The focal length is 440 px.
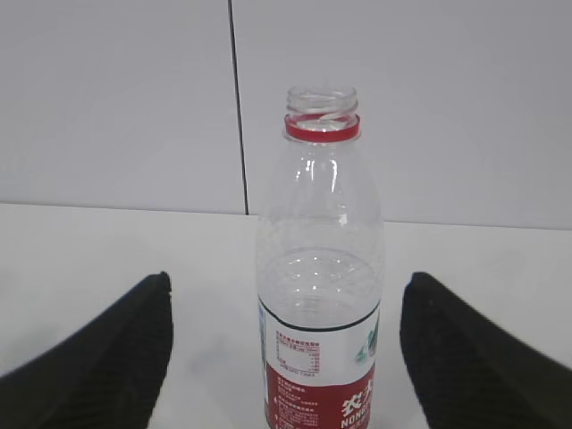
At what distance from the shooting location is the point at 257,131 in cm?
48.4

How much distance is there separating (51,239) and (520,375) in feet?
1.750

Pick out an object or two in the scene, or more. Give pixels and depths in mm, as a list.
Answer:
- bottle (322,295): 193 mm

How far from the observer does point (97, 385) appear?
3.00 inches

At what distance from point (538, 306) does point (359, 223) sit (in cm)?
19.6

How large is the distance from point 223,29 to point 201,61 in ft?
0.133

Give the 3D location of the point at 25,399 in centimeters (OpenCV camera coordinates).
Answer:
(-3.9, 3.0, 6.5)

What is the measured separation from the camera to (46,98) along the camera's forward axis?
507mm

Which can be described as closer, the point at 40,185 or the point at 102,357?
the point at 102,357

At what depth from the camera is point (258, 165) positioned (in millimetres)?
504

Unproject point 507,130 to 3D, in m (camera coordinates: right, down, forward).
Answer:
(0.216, -0.067, 0.436)

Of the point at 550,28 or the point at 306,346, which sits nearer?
the point at 306,346

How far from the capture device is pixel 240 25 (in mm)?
431

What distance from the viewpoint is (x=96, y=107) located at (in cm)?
50.2

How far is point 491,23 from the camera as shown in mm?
393

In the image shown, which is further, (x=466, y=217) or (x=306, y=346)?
(x=466, y=217)

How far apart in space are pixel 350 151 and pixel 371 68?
8.9 centimetres

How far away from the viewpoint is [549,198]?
18.24 inches
